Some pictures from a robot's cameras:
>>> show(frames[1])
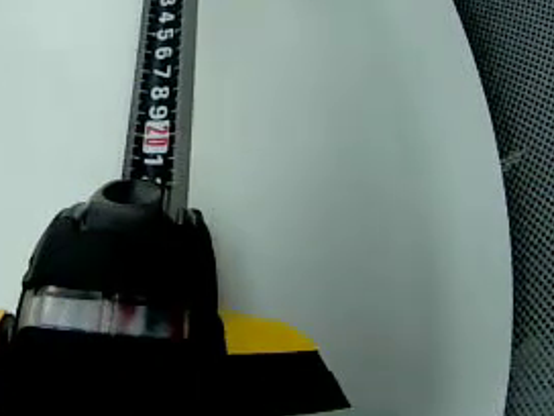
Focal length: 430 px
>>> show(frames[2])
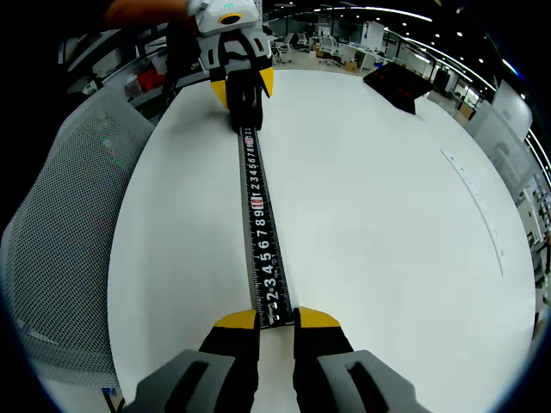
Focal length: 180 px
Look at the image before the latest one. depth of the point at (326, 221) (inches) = 8
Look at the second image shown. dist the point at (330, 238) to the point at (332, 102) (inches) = 11
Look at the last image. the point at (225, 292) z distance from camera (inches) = 5
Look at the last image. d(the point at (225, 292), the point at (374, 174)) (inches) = 8
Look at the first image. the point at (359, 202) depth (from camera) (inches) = 8
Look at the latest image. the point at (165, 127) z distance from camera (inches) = 11
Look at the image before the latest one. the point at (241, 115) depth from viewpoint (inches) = 8
